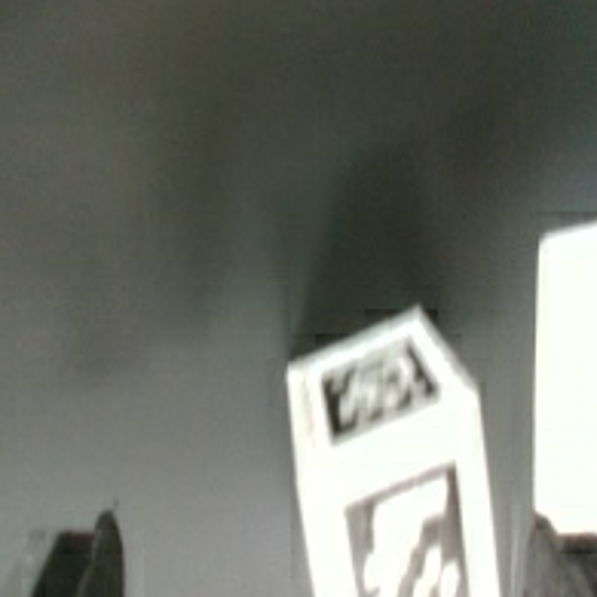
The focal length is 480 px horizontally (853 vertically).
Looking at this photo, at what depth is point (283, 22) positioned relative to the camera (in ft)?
0.318

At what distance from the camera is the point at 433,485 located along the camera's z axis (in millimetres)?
82

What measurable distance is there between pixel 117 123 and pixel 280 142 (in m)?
0.033

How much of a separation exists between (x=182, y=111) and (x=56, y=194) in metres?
0.027

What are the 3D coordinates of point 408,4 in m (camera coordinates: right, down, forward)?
(0.022, -0.033, 0.098)

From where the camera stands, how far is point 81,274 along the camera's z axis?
101mm

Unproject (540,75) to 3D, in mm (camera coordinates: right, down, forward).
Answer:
(51, -26, 102)

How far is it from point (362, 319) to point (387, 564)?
33 mm

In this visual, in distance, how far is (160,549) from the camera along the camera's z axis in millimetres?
111

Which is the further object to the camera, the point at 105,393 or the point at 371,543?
the point at 105,393

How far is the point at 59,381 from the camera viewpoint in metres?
0.104

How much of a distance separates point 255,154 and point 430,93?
37 mm

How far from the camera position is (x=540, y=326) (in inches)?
4.34

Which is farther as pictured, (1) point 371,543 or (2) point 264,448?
(2) point 264,448

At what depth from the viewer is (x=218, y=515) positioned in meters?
0.111

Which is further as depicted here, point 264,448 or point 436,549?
point 264,448

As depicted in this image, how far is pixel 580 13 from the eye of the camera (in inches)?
3.98

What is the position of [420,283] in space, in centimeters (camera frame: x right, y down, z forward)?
(2.7, -0.2, 10.7)

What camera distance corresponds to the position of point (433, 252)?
0.106 m

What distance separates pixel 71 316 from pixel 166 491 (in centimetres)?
3.0

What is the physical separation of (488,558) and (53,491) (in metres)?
0.090
